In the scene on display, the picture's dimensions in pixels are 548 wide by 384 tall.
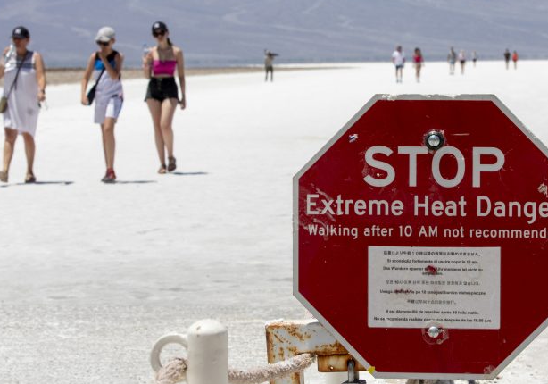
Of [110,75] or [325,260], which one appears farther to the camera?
[110,75]

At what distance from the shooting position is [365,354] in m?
3.74

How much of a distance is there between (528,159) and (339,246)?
1.84 feet

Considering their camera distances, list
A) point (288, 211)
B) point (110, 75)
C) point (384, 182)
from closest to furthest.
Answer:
1. point (384, 182)
2. point (288, 211)
3. point (110, 75)

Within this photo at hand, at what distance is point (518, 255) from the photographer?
146 inches

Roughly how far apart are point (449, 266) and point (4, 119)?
10854mm

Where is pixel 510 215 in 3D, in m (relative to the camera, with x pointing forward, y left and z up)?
(3.70, -0.64, -0.06)

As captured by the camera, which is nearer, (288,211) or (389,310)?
(389,310)

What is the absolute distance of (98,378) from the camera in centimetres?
596

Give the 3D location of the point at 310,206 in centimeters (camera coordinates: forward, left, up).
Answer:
(370, -10, -4)

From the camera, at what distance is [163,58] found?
47.5 ft

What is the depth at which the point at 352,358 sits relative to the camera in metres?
3.86

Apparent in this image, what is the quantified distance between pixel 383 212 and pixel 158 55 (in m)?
11.0

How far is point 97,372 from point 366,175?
271 cm

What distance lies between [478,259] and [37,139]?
17.3 metres

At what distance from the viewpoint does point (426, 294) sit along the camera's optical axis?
366 cm

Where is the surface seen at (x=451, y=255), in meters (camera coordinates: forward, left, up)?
(3.69, -0.48, -0.17)

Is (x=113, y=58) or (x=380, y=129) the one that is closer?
(x=380, y=129)

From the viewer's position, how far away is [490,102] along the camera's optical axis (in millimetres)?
3680

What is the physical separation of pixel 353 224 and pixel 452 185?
0.29 metres

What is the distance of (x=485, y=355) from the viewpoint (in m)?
3.70

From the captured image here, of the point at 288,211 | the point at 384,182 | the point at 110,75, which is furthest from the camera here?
the point at 110,75

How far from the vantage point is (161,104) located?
1458 cm
